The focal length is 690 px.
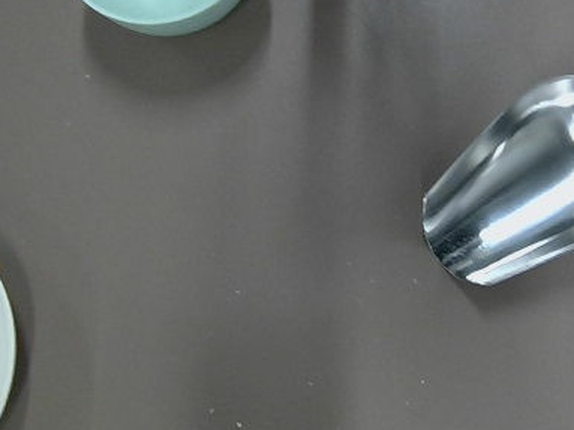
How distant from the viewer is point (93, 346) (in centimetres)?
46.3

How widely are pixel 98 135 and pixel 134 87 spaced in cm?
4.2

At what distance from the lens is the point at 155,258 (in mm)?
469

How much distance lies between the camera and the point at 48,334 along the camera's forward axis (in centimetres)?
47.0

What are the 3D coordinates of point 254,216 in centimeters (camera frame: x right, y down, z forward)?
(-2.2, 0.1, 46.4)

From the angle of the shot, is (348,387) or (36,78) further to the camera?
(36,78)

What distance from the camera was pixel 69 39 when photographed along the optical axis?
1.683 feet

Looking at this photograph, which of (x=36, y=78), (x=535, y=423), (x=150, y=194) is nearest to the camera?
(x=535, y=423)

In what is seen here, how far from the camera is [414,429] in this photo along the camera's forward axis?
0.42m

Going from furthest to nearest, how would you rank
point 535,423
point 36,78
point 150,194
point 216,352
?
point 36,78
point 150,194
point 216,352
point 535,423

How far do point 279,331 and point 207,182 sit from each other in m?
0.11

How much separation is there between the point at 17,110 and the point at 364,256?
0.27 meters

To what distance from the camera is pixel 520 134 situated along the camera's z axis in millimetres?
417

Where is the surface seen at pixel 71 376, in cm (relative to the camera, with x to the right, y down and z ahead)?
(-13.9, 10.5, 46.1)

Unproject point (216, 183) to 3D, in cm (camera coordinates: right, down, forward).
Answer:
(-4.7, -2.1, 47.3)

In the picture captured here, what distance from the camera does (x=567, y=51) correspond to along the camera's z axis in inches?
17.84

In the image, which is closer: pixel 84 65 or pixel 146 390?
pixel 146 390

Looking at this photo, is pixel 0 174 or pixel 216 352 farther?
pixel 0 174

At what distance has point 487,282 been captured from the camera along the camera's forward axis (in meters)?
0.41

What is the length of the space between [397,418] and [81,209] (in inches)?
9.93

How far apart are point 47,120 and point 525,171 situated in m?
0.33

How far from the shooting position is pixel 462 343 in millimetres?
425

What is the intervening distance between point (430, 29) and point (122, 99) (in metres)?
0.22
